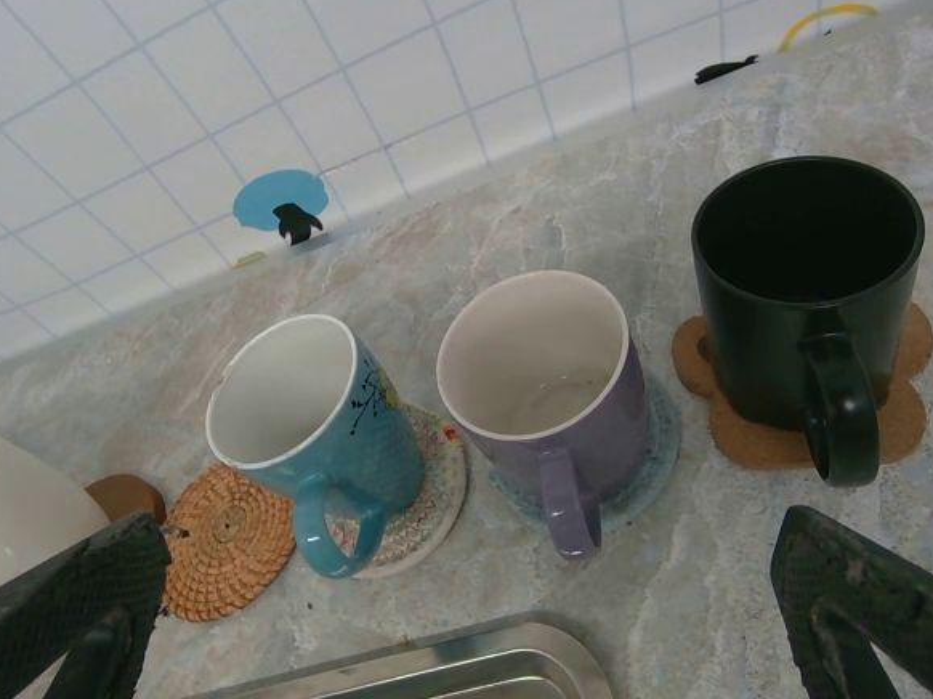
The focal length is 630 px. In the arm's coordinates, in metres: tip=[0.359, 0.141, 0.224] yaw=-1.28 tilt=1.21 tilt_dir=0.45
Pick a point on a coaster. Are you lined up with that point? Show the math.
Coaster: at (226, 539)
Where the gripper would land, going straight down: below the image
Offset right in the image: about -0.244 m
Offset up in the image: about 0.113 m
Image right, in the arm's axes = (cos(yaw), sin(yaw)) = (cos(-1.28), sin(-1.28)) = (0.287, -0.958)
Image up, in the arm's axes = (-sin(yaw), cos(yaw)) = (0.958, 0.287)
Move = offset right * image right + offset up * image up = -0.244 * (0.287, -0.958) + 0.113 * (0.958, 0.287) = (0.038, 0.266) m
New position = tip + move = (0.359, 0.141) + (0.038, 0.266) = (0.397, 0.407) m
Distance to move = sqrt(0.038^2 + 0.266^2) = 0.269 m
Lined up (within 0.02 m)? 0.269 >= 0.02, so no
